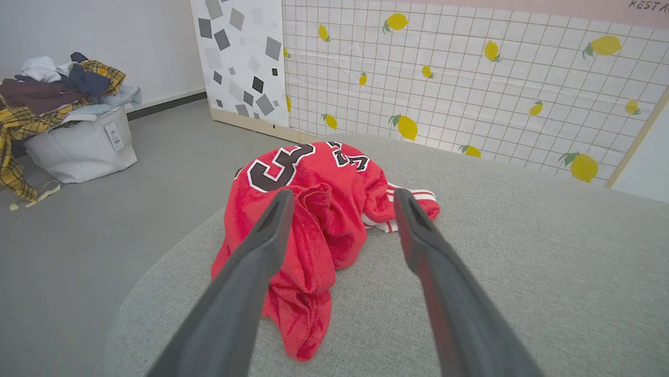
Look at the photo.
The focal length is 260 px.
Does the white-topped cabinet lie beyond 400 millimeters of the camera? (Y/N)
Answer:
no white-topped cabinet in this image
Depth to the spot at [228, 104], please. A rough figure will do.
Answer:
roughly 1375 millimeters
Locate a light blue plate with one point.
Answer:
light blue plate not found
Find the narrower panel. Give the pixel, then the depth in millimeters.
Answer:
[238, 58], 1194 millimeters
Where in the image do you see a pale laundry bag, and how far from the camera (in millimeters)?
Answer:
[79, 146], 919 millimeters
